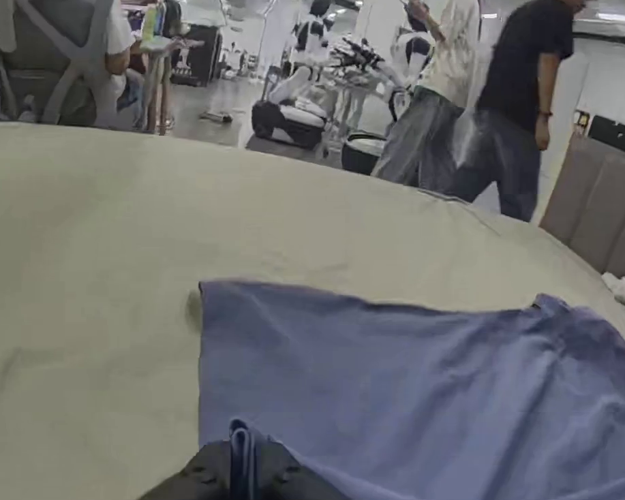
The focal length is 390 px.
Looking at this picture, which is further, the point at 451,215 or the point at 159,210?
the point at 451,215

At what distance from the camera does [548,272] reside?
0.794m

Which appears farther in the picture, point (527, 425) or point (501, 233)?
point (501, 233)

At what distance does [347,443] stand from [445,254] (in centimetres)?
47.5

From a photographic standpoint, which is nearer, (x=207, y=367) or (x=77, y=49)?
(x=207, y=367)

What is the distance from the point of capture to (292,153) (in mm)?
3472

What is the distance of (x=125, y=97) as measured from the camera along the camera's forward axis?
1230mm

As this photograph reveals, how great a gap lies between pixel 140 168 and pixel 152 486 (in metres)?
0.583

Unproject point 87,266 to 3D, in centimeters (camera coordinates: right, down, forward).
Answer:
(-21.9, 1.3, 33.6)

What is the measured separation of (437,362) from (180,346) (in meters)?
0.245

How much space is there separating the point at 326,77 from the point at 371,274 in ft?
12.340

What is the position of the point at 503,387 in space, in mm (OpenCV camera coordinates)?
(201, 134, 358)

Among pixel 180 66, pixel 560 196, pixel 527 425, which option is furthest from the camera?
pixel 180 66

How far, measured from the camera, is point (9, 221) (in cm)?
36.6

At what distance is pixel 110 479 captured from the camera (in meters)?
0.166

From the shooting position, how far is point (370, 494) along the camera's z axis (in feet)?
0.606

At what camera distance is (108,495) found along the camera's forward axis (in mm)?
157

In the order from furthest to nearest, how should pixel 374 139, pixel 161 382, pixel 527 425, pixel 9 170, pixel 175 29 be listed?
pixel 374 139 → pixel 175 29 → pixel 9 170 → pixel 527 425 → pixel 161 382

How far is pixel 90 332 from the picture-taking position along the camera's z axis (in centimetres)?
26.1

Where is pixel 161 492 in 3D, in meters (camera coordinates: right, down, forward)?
(-0.032, 0.055, 0.072)

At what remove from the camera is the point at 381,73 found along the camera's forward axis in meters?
2.821

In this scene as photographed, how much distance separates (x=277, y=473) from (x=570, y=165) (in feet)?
4.551

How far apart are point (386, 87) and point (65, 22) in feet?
8.827
